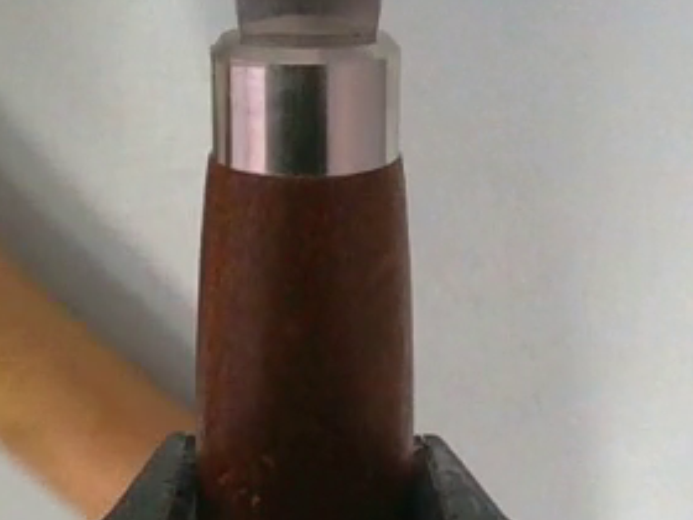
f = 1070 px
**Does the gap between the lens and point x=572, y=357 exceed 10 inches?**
No.

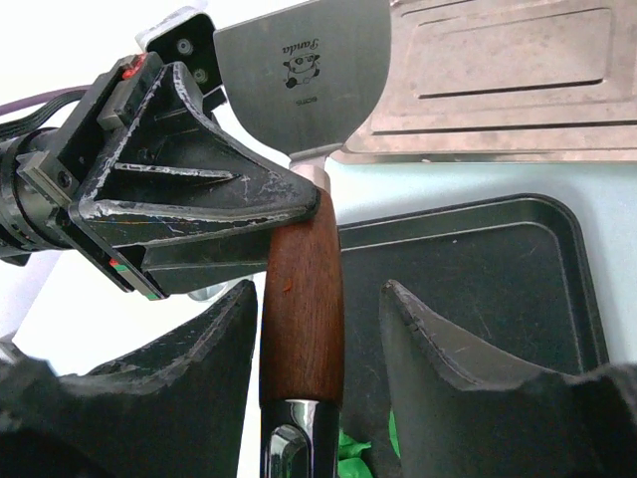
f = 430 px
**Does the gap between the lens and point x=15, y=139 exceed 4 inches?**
Yes.

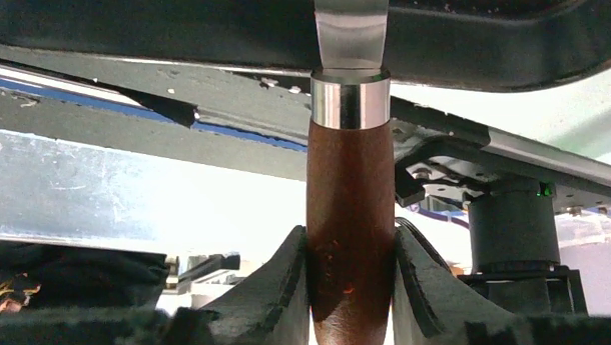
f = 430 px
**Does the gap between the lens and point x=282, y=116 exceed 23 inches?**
No.

